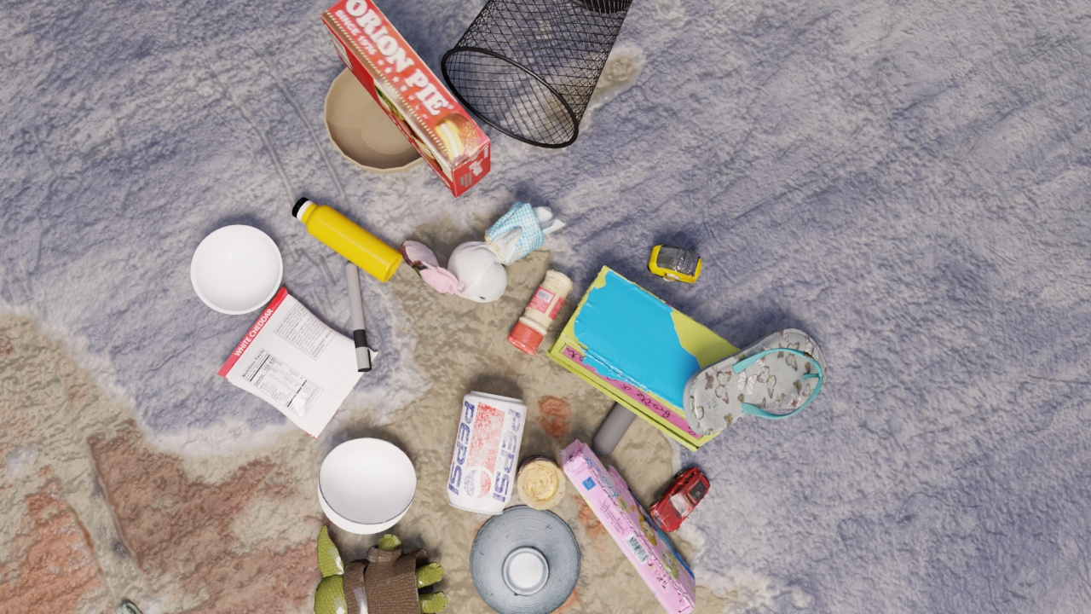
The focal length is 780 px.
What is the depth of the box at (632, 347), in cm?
94.8
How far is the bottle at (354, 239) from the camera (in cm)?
98.1
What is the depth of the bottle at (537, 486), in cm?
92.5
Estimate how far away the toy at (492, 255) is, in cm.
97.6
